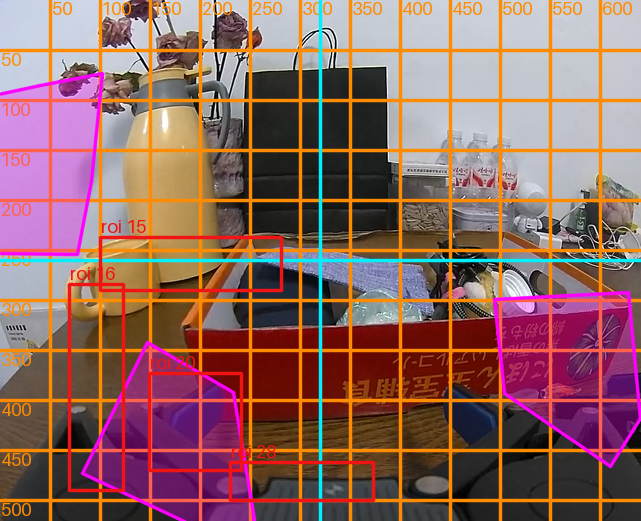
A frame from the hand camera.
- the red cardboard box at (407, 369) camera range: 18.3cm
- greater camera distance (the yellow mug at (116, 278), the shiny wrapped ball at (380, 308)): The yellow mug
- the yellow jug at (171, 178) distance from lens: 41.4cm
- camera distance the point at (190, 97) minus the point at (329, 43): -16.7cm
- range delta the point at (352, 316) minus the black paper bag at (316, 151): -34.9cm
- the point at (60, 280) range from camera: 72.5cm
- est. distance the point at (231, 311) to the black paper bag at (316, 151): 39.6cm
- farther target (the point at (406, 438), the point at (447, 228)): The point at (447, 228)
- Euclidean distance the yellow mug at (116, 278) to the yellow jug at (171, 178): 15.2cm
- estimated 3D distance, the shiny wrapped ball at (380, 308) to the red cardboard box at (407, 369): 4.9cm
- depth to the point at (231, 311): 24.9cm
